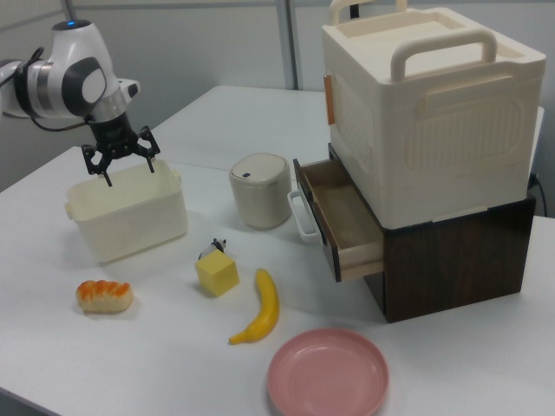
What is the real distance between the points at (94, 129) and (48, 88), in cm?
17.3
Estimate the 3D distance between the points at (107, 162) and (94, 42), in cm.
25.8
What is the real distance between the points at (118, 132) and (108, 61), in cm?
13.9
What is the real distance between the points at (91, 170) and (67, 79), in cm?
27.0
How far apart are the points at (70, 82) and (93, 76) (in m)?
0.047
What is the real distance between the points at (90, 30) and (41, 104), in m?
0.157
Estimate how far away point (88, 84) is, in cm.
89.1
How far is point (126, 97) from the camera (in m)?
1.031
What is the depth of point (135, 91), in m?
1.066
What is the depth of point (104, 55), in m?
0.950
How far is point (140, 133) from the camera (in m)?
1.093
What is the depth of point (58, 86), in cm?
85.8
